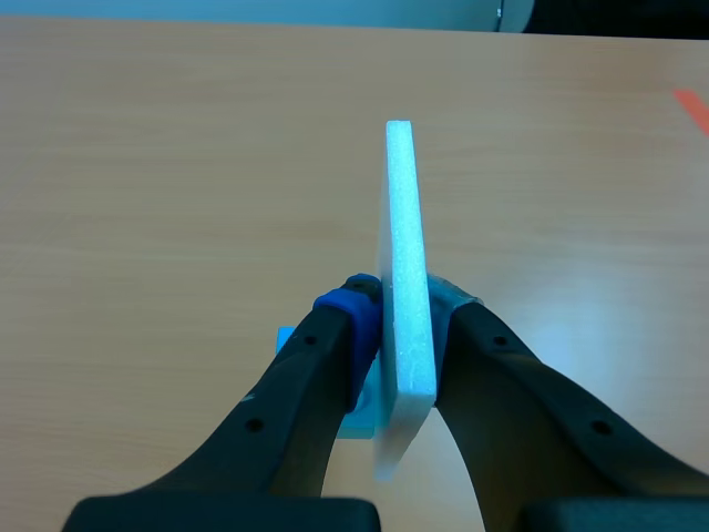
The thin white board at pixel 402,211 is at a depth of 3.9 inches.
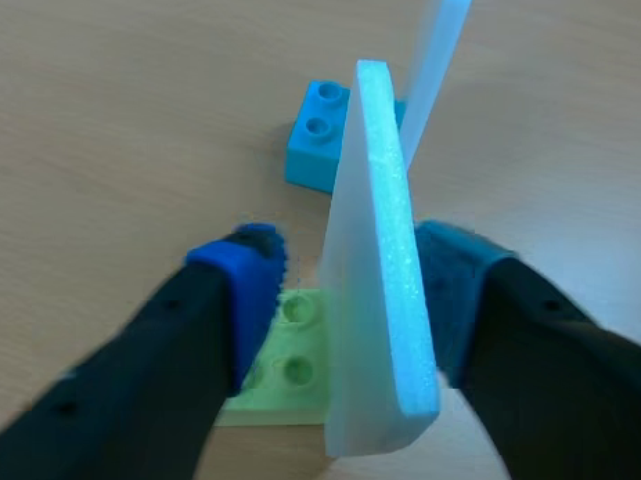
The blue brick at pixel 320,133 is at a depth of 6.7 inches.
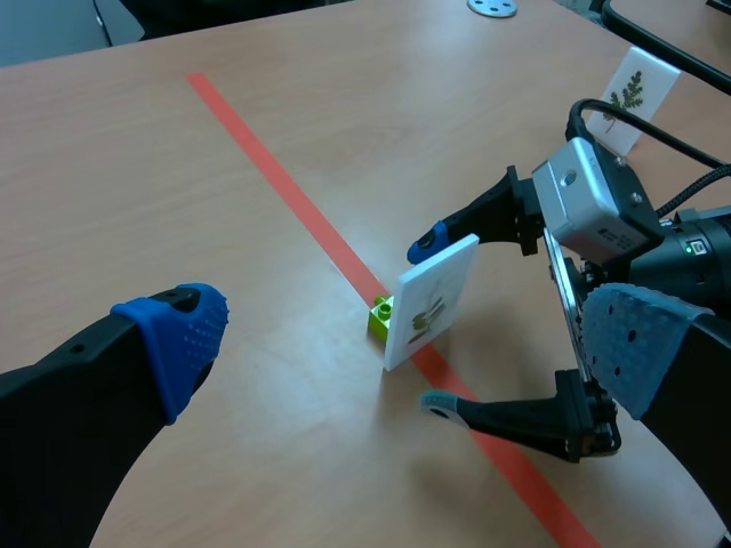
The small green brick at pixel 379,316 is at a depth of 12.0 inches.
